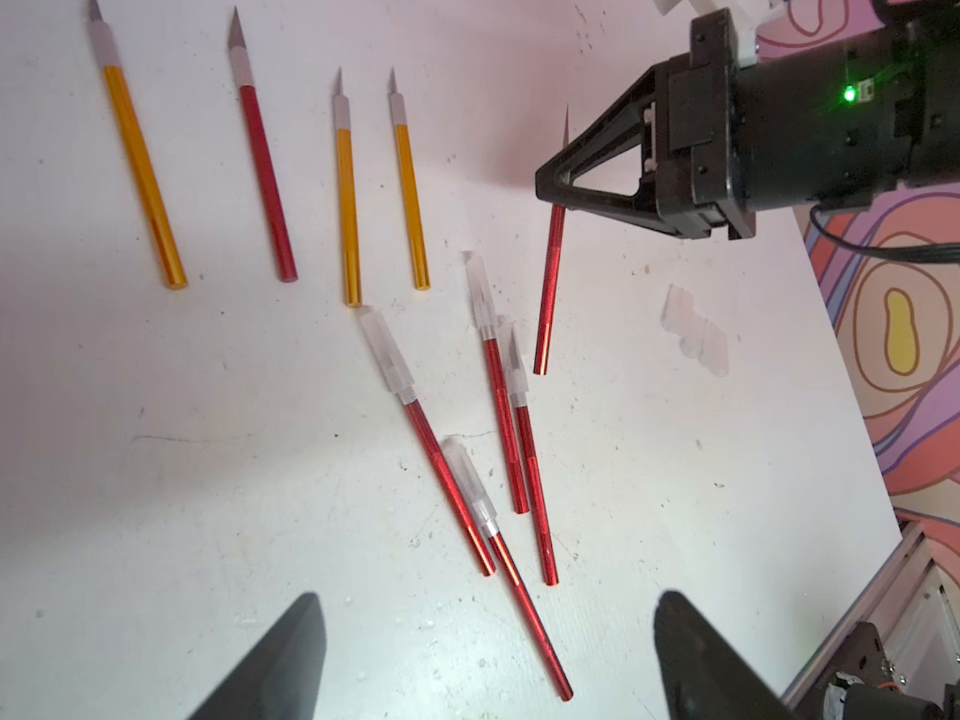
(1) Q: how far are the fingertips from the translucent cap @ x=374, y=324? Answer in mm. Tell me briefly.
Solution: From the end effector fingertips to the translucent cap @ x=374, y=324 it is 169 millimeters.
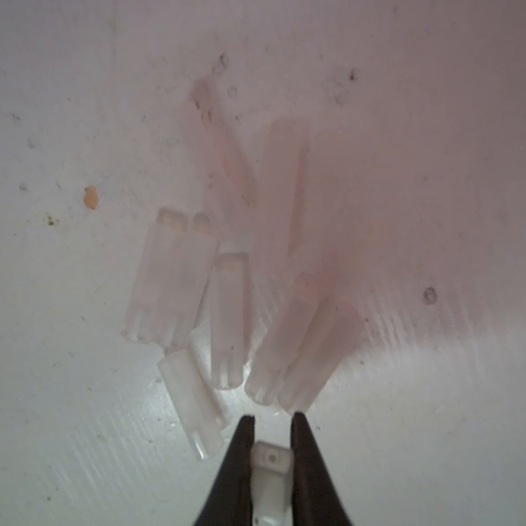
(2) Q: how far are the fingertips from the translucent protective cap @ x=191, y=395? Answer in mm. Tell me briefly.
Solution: From the end effector fingertips to the translucent protective cap @ x=191, y=395 it is 49 millimeters.
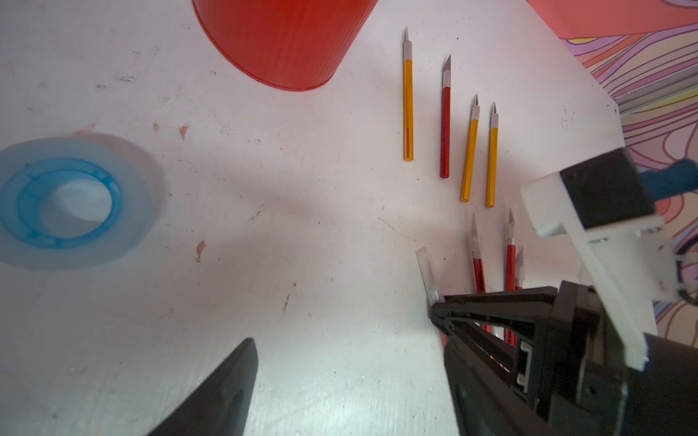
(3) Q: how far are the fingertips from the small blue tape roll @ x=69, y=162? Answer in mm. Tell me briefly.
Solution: From the end effector fingertips to the small blue tape roll @ x=69, y=162 it is 135 millimeters.
